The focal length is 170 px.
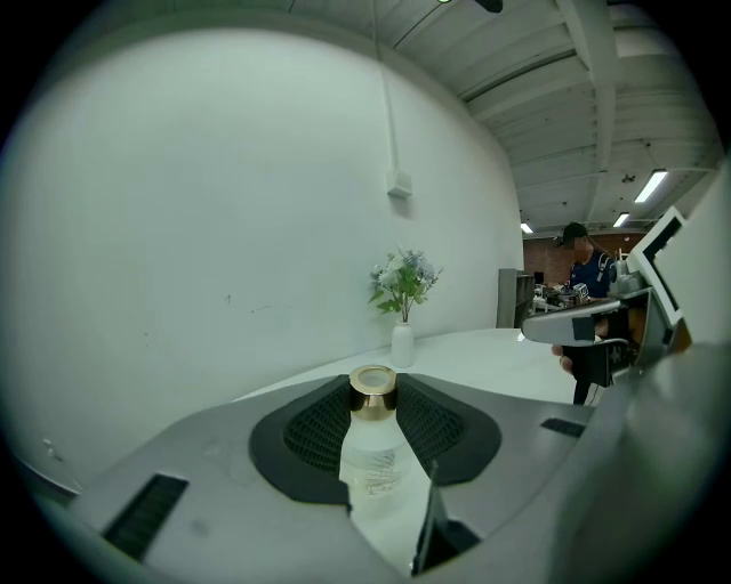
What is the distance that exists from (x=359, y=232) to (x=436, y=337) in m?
0.483

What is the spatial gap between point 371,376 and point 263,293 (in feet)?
1.249

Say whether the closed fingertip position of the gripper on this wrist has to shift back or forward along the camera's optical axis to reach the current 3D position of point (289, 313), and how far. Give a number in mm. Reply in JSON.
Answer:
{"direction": "forward", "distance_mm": 304}

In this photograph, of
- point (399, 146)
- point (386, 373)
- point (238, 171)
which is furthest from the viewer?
point (399, 146)

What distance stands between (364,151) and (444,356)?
71.6 cm

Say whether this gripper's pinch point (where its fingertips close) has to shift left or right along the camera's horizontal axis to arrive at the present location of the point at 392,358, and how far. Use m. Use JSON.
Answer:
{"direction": "right", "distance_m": 0.058}

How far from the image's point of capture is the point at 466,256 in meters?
0.817

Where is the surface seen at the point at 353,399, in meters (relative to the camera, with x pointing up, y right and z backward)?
(-0.065, -0.009, -0.094)

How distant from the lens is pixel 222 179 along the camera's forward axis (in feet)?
0.984

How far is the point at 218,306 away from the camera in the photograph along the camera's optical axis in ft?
1.069

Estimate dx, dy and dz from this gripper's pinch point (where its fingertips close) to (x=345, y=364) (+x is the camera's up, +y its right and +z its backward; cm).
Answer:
(-15.2, -7.1, -35.1)

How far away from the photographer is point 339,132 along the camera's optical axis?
0.439 meters

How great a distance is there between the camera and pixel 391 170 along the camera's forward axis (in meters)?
0.512

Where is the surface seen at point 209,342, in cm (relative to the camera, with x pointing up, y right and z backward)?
(-12.1, -37.3, -31.4)

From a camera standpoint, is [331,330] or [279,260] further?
[331,330]

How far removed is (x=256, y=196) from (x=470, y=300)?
3.304 ft

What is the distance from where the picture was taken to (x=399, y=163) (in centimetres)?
56.5

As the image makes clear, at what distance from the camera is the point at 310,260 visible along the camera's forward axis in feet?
1.422

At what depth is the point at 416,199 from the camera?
0.616 metres

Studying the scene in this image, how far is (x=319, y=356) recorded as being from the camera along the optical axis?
1.494 ft

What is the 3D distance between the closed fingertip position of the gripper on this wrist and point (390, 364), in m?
0.377

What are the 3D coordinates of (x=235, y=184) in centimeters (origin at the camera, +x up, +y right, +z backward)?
(26.3, -32.2, -32.0)

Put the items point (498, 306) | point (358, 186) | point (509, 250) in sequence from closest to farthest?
point (358, 186)
point (498, 306)
point (509, 250)

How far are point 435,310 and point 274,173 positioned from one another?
73.5 centimetres

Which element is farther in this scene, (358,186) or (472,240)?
(472,240)

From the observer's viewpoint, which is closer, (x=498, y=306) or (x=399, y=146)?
(x=399, y=146)

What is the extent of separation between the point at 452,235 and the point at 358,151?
549mm
